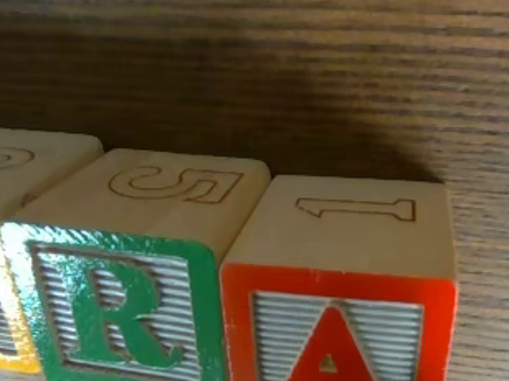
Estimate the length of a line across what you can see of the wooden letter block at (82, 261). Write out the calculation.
True span ≈ 3.0 cm
Opposite edges: (5, 248), (217, 284)
Apparent span = sqrt((217 - 5)^2 + (284 - 248)^2) = 215 px
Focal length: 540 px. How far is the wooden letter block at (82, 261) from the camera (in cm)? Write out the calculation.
Distance from the camera = focal length * true span / apparent span = 540 * 3.0 / 215 = 7.5 cm
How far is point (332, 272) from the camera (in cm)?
6.5
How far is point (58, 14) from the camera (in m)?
0.09
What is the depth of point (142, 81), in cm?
9.0
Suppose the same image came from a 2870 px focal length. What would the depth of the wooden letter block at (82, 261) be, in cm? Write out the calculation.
Distance from the camera = focal length * true span / apparent span = 2870 * 3.0 / 215 = 40.0 cm
